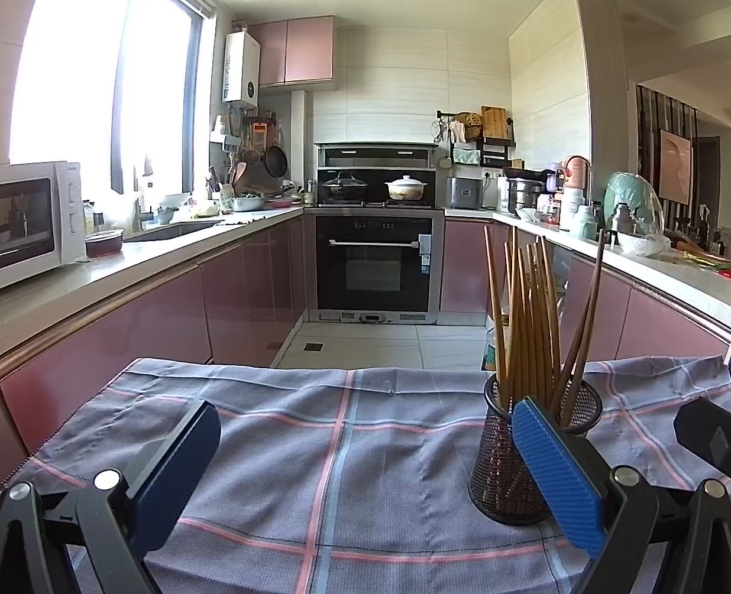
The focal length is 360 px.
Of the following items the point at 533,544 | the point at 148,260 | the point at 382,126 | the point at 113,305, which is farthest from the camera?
the point at 382,126

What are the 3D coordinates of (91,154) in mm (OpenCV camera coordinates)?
(-1174, -612, 1142)

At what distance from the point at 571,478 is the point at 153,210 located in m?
1.726

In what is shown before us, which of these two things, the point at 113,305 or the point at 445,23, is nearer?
the point at 113,305

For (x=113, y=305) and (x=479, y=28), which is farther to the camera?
(x=479, y=28)

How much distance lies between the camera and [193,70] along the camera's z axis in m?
1.823

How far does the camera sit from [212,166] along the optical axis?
2.020 m

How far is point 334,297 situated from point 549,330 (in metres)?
2.227

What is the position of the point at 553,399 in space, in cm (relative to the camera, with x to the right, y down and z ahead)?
(14.4, 7.8, 24.4)

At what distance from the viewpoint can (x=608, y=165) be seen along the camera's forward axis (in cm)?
144.2

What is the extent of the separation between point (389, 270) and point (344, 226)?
0.409 metres

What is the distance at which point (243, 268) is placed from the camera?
135.4 centimetres

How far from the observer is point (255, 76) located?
7.249ft

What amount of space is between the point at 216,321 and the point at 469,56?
2698mm

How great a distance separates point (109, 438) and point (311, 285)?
2.176m

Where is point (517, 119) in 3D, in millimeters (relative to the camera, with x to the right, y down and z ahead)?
(1164, -1365, 2388)

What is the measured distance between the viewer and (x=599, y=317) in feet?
3.299

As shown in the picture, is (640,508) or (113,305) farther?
(113,305)

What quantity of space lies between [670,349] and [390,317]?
1919 mm

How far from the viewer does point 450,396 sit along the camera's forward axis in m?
0.387

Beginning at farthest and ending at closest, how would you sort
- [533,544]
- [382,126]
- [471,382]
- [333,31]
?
1. [382,126]
2. [333,31]
3. [471,382]
4. [533,544]

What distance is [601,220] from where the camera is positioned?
1.421 metres

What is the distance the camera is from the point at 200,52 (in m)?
1.800
